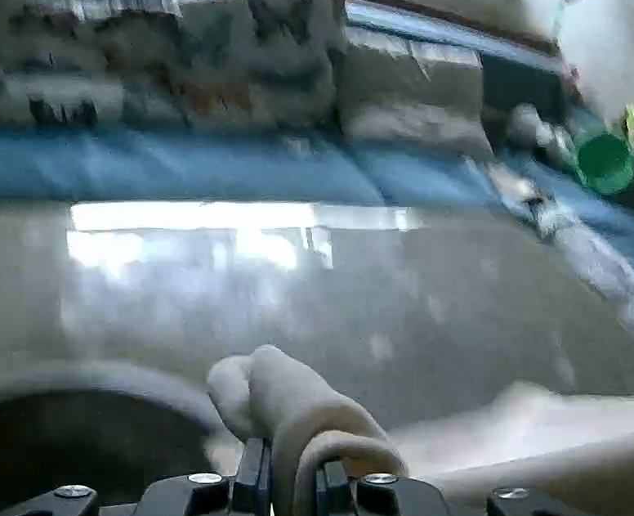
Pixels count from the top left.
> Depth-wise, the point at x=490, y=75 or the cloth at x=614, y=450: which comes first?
cloth at x=614, y=450
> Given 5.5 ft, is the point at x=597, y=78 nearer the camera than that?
nope
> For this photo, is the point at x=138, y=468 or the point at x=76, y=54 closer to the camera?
point at x=138, y=468
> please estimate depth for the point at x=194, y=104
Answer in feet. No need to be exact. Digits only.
5
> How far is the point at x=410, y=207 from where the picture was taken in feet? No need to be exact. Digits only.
5
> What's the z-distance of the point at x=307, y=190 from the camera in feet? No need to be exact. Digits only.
5
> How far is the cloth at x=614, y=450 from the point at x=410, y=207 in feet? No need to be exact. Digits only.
5
